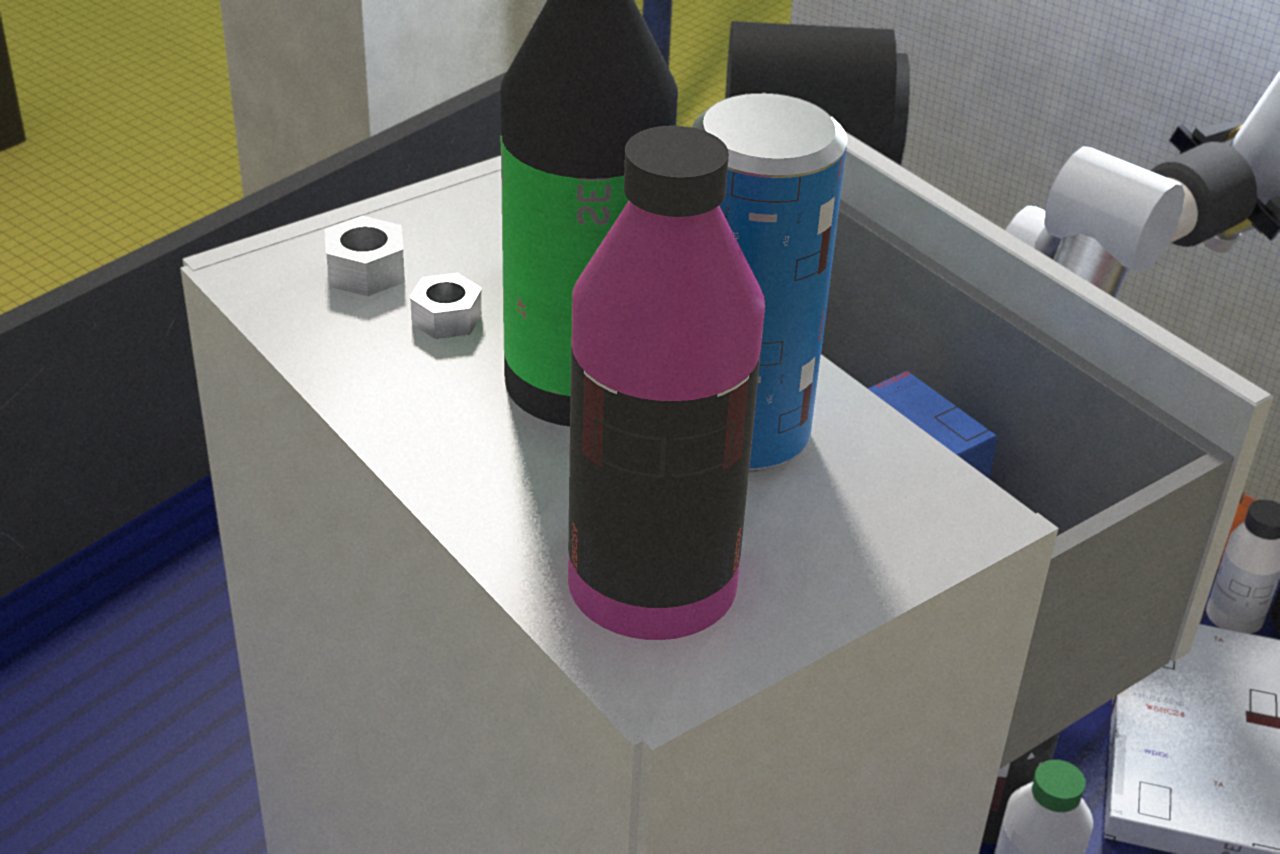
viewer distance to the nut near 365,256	0.74 m
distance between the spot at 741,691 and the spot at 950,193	1.33 m
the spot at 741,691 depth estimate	0.57 m
